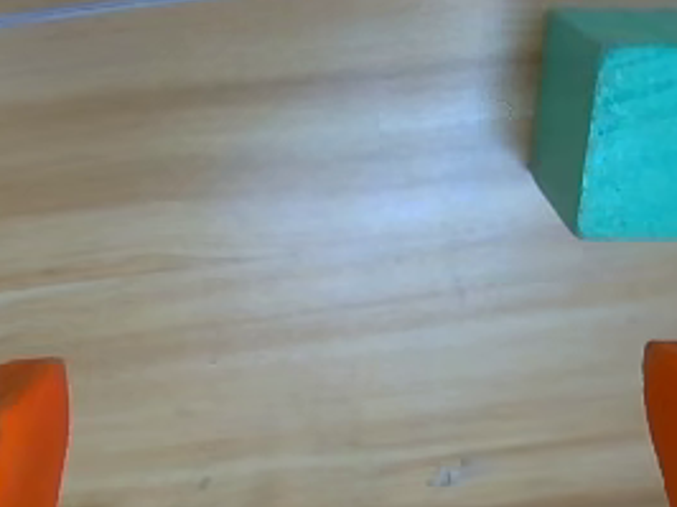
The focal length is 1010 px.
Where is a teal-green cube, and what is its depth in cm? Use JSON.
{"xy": [663, 118], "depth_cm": 19.7}
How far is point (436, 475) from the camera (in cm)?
28.5
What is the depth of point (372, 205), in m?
0.247
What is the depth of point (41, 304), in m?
0.256
